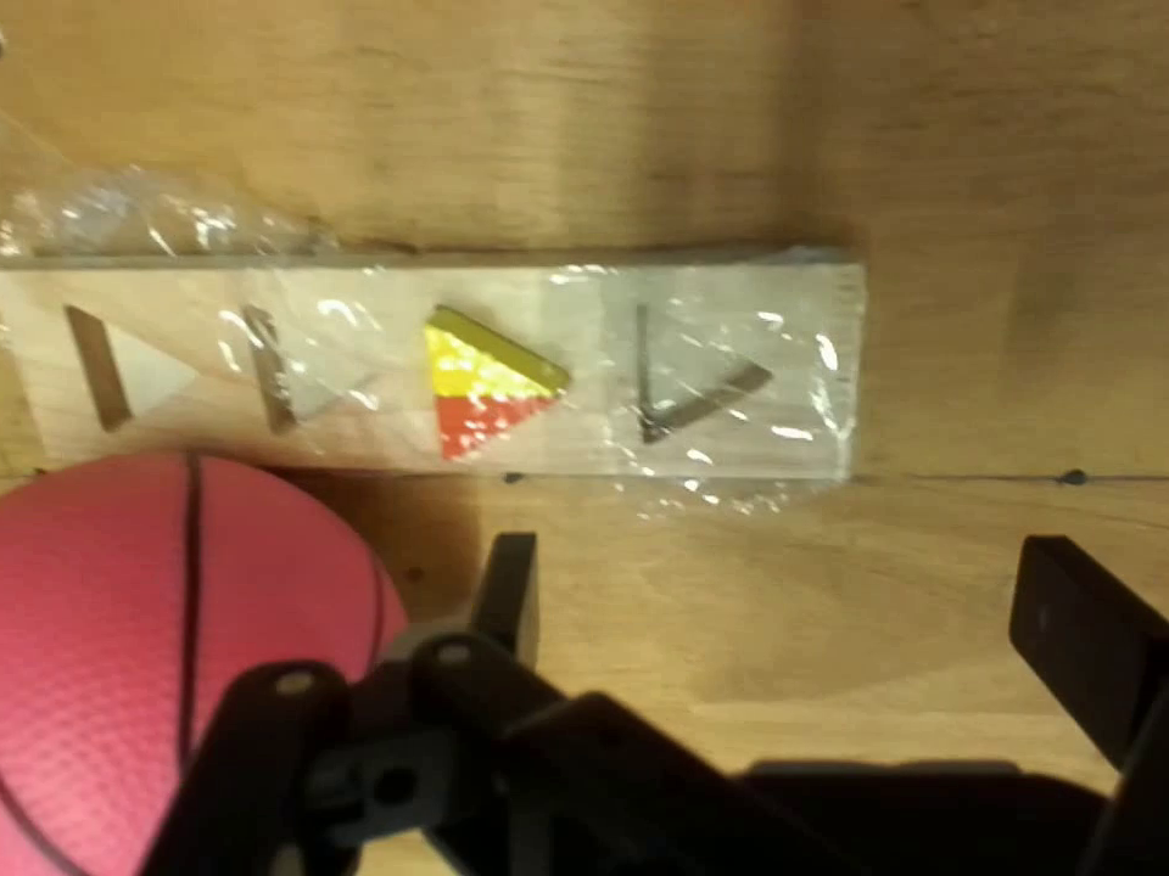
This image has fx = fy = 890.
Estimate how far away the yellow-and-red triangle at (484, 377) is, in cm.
20.5
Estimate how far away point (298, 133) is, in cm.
21.5
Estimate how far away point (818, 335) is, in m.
0.204
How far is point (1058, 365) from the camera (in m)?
0.213
